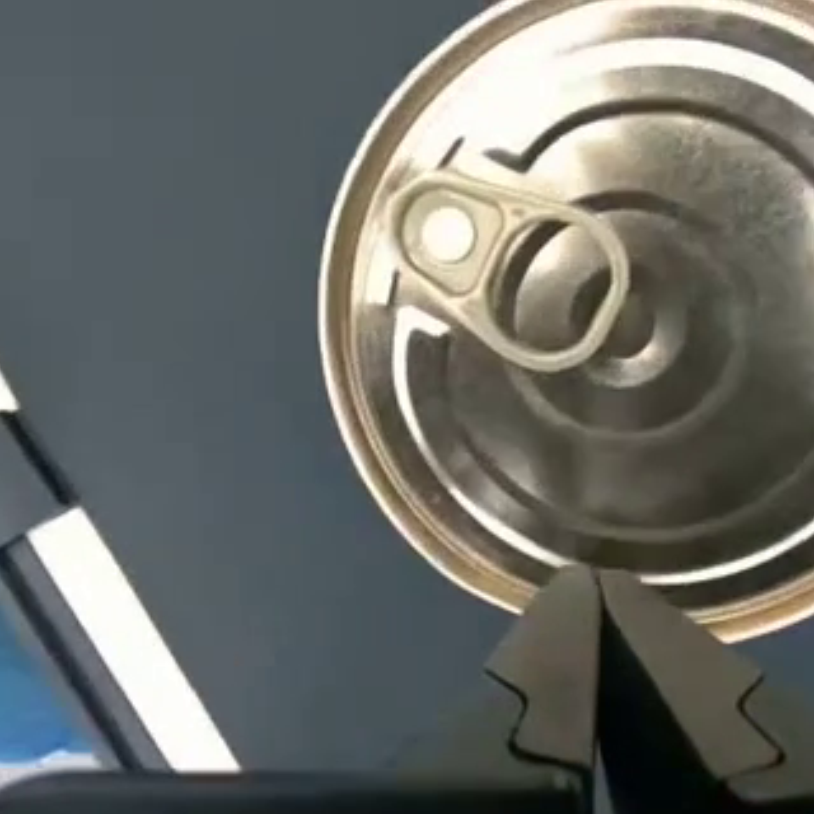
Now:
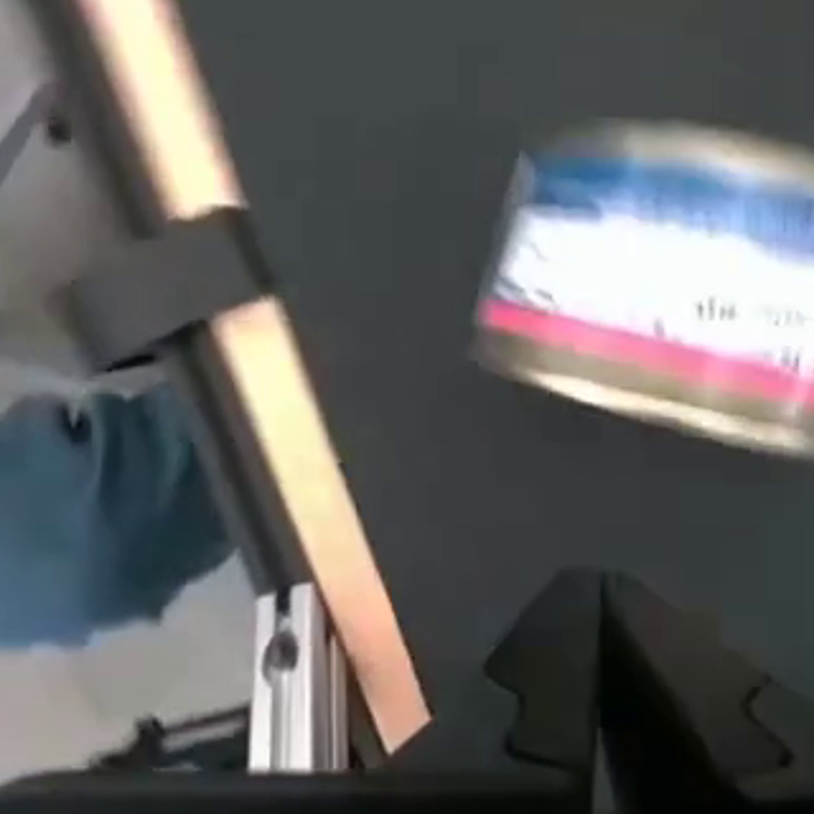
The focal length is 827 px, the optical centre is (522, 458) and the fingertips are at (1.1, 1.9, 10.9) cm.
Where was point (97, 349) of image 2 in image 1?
out of view
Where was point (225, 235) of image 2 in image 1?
[13, 444]
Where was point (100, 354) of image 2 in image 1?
out of view
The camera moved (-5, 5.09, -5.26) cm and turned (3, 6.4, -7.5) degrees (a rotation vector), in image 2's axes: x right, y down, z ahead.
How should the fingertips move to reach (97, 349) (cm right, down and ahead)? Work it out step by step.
Same point in image 1: out of view, so can't triangulate
Depth ≈ 22.7 cm
Right of the camera = (x - centre x) · depth / focal length = (97 - 522) · 22.7 / 827 = -11.7 cm
Down from the camera = (y - centre y) · depth / focal length = (349 - 458) · 22.7 / 827 = -3.0 cm
From the fingertips = (right, down, depth) - fingertips = (-11.7, -3.0, 22.7) - (1.1, 1.9, 10.9) = (-12.8, -4.9, 11.8) cm
Would closing now pinch that exact spot? no
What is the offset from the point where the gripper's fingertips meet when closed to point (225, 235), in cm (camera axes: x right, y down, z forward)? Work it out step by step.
Same point in image 1: (13, 444)
Lens distortion: small
With the camera's turn undone = (13, 444) rotated by (-3, -6.4, 7.5) degrees = (-119, 410)
Parallax in x = -119 - 225 = -344 px
Pixels from centre = -119 - 522 = -641 px
Depth = (focal length · move right - pixels from centre · move ahead) / parallax = (827 · (-5) - (-641) · (-5.26)) / (-344) = (-4135 - 3371.66) / (-344) = -7506.66 / (-344) = 21.8 cm
Right of the camera = (x - centre x) · depth / focal length = (225 - 522) · 21.8 / 827 = -7.8 cm
Down from the camera = (y - centre y) · depth / focal length = (235 - 458) · 21.8 / 827 = -5.9 cm
From the fingertips = (right, down, depth) - fingertips = (-7.8, -5.9, 21.8) - (1.1, 1.9, 10.9) = (-8.9, -7.8, 10.9) cm
Would closing now pinch that exact spot? no
